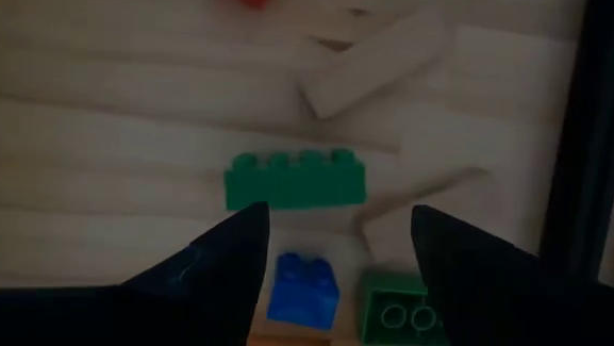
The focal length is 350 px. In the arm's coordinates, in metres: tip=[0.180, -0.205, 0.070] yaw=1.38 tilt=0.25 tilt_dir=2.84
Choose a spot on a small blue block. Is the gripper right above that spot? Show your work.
Small blue block: pixel (300, 289)
Where the gripper would land: (331, 184)
Error right in the picture ≈ -0.013 m
Error up in the picture ≈ -0.051 m
Picture right, in the arm's axes = (cos(yaw), sin(yaw)) = (cos(1.38), sin(1.38)) = (0.190, 0.982)
Picture up, in the arm's axes = (-sin(yaw), cos(yaw)) = (-0.982, 0.190)
Move = error right × picture right + error up × picture up = -0.013 × (0.190, 0.982) + (-0.051) × (-0.982, 0.190) = (0.048, -0.022) m
New position = tip + move = (0.180, -0.205) + (0.048, -0.022) = (0.228, -0.227) m
Distance to move = √(0.048² + (-0.022)²) = 0.053 m
Lined up (within 0.02 m)? 0.053 ≥ 0.02, so no
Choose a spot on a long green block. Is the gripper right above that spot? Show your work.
Long green block: pixel (295, 180)
Where the gripper would land: (331, 184)
Error right in the picture ≈ -0.016 m
Error up in the picture ≈ 0.001 m
Picture right, in the arm's axes = (cos(yaw), sin(yaw)) = (cos(1.38), sin(1.38)) = (0.190, 0.982)
Picture up, in the arm's axes = (-sin(yaw), cos(yaw)) = (-0.982, 0.190)
Move = error right × picture right + error up × picture up = -0.016 × (0.190, 0.982) + 0.001 × (-0.982, 0.190) = (-0.004, -0.016) m
New position = tip + move = (0.180, -0.205) + (-0.004, -0.016) = (0.176, -0.221) m
Distance to move = √((-0.004)² + (-0.016)²) = 0.016 m
Lined up (within 0.02 m)? 0.016 < 0.02, so yes
